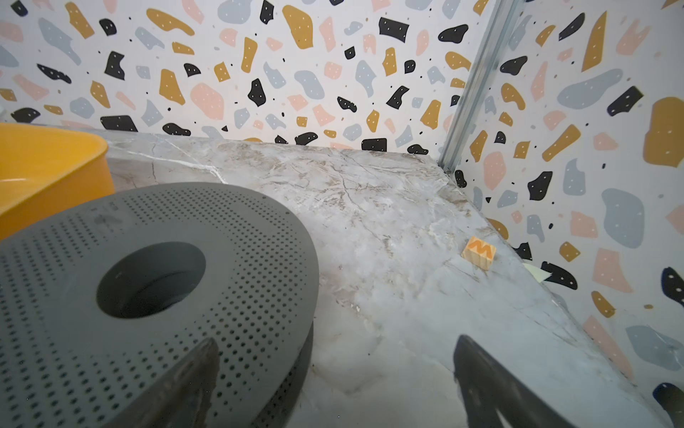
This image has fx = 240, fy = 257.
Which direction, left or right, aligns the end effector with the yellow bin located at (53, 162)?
Left.
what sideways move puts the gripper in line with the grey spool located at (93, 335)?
Left by 4.7 inches.
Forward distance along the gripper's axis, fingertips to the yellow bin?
8.6 inches.
